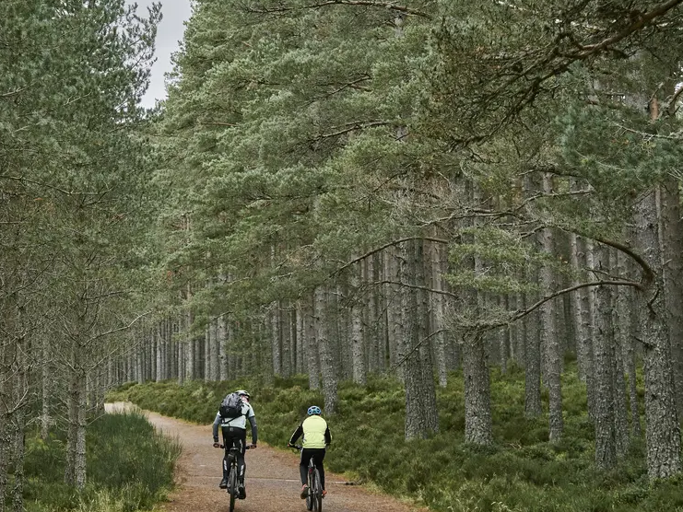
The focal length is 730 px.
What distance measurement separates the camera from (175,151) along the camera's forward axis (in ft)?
81.9

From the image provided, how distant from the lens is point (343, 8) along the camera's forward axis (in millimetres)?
14950

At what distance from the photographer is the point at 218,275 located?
26.4m

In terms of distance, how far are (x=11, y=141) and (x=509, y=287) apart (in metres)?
9.13

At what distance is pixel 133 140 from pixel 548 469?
8.89 meters

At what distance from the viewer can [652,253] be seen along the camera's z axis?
1149 centimetres

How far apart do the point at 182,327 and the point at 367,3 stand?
3579 cm

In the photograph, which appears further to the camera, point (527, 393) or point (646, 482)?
point (527, 393)

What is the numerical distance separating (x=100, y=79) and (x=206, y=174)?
1135cm

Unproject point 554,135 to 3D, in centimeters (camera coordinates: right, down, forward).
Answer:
(276, -157, 971)

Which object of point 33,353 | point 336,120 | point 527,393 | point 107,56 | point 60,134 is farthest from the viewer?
point 527,393

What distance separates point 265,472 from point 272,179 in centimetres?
662

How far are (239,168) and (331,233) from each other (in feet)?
13.5

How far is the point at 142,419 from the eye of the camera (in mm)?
22659

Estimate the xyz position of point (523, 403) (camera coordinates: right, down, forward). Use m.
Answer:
(5.17, 4.24, 21.30)

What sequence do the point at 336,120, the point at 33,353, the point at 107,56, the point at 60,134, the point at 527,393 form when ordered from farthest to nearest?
the point at 527,393 → the point at 336,120 → the point at 33,353 → the point at 107,56 → the point at 60,134

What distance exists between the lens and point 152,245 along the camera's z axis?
543 inches

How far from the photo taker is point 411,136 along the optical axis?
13.8 m

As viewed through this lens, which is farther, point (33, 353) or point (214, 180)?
point (214, 180)

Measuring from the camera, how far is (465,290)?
1567 centimetres

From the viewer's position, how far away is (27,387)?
10.2 meters

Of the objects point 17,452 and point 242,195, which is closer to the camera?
point 17,452

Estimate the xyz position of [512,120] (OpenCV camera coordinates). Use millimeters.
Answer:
(1662, -1327, 7236)
